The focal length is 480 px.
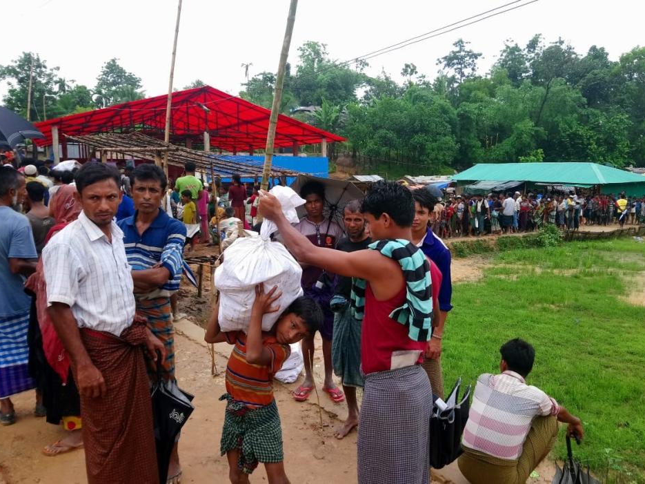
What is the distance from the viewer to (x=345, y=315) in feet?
12.1

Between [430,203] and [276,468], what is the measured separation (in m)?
1.89

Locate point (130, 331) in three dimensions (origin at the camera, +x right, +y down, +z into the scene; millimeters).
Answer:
(-932, 435, 2373)

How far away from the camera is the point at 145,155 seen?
10836 millimetres

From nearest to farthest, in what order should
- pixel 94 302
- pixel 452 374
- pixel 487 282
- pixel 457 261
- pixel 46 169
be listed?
pixel 94 302 → pixel 452 374 → pixel 46 169 → pixel 487 282 → pixel 457 261

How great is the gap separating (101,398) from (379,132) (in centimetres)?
3038

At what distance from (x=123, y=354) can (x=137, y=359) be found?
0.09 m

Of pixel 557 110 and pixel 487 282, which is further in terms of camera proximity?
pixel 557 110

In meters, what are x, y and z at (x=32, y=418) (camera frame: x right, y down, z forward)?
(-2.12, 1.30, 3.62)

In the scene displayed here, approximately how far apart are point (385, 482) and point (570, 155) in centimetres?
3919

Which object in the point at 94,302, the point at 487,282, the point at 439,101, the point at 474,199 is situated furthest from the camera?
the point at 439,101

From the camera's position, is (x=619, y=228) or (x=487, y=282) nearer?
(x=487, y=282)

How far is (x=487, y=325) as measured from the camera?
7.87 m

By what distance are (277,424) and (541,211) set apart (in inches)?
794

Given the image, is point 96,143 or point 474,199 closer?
point 96,143

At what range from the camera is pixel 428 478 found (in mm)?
2335

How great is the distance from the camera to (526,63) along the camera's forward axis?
156ft

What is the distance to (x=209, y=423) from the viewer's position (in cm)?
369

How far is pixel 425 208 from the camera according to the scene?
3.20 m

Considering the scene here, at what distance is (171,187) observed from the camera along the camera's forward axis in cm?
1418

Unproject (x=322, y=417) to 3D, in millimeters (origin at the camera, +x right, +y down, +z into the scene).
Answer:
(3, 1428, 3916)

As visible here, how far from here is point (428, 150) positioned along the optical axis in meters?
32.0

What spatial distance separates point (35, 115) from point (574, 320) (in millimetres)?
35854
